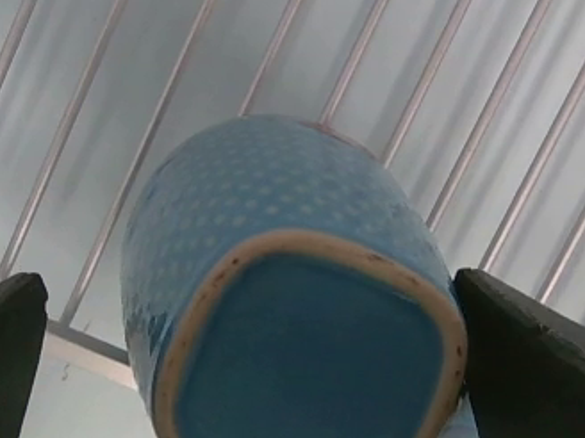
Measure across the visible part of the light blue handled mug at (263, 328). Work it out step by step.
Physical size ≈ 5.8 cm
Edge pixels: (132, 367), (449, 273)
Size in the image = sqrt((449 - 132)^2 + (367 - 273)^2) = 331 px
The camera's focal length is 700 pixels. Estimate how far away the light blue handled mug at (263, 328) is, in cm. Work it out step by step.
Distance from the camera = focal length * physical size / size in the image = 700 * 5.8 / 331 = 12.3 cm
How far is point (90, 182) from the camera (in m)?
0.249
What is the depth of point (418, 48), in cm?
24.9
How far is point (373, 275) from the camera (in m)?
0.111
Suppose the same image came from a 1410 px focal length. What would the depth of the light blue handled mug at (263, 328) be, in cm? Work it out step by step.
Distance from the camera = focal length * physical size / size in the image = 1410 * 5.8 / 331 = 24.7 cm
